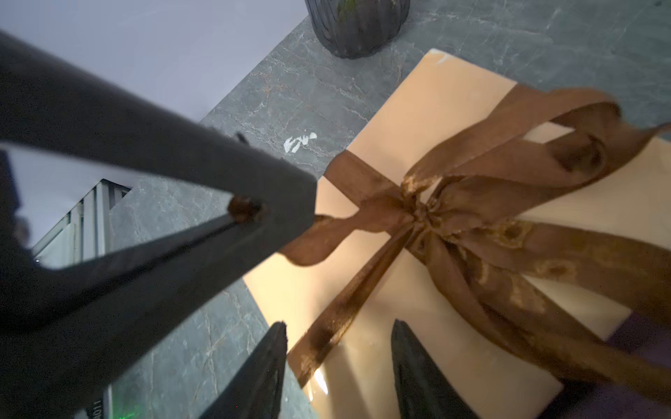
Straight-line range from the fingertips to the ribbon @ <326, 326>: eleven millimetres.
